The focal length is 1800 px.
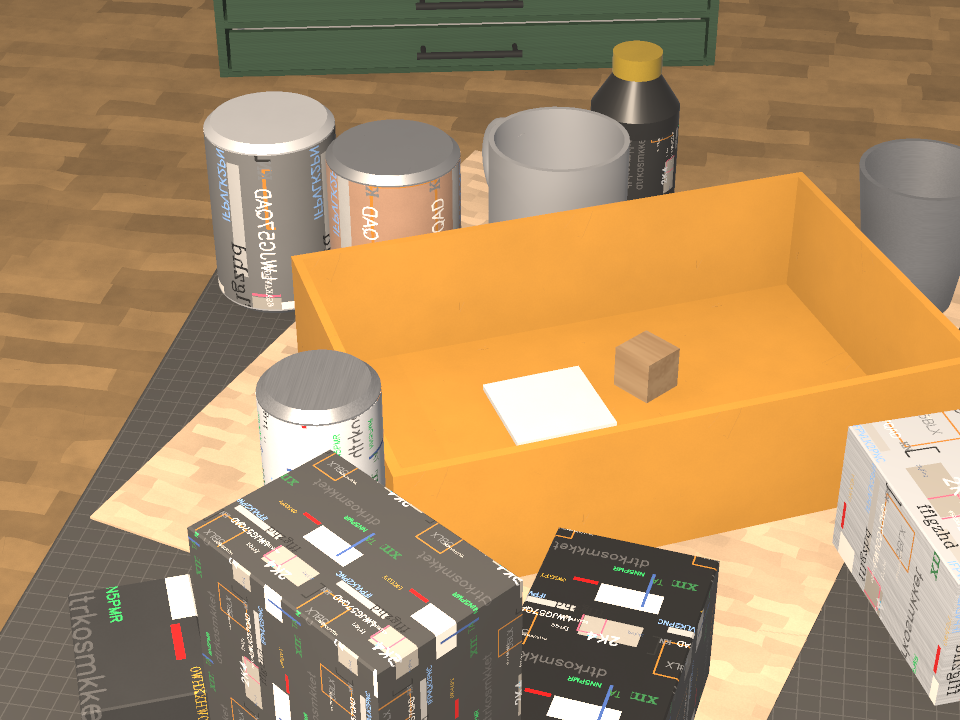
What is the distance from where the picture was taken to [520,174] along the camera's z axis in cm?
101.0

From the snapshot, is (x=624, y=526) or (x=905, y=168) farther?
(x=905, y=168)

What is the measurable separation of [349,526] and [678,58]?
7.364ft

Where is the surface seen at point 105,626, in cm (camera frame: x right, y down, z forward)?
(-16.1, 11.5, 77.3)

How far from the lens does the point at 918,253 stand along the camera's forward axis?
100.8 cm

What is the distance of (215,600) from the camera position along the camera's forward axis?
24.71 inches

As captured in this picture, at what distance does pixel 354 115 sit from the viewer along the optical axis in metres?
2.658

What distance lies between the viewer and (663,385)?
3.187 feet

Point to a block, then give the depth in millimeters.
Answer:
(646, 366), 955 millimeters

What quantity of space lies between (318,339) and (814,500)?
0.861ft

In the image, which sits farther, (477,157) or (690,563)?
(477,157)

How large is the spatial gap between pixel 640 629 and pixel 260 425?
180 mm

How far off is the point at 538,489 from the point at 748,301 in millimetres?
274

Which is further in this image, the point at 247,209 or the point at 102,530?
the point at 247,209

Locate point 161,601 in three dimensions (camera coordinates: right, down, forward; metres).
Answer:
(-0.139, 0.106, 0.786)

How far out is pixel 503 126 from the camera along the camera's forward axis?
105.2cm

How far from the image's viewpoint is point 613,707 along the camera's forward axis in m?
0.693

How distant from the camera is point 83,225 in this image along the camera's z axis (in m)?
2.393

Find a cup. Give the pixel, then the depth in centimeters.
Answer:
[915,220], 99.4 centimeters
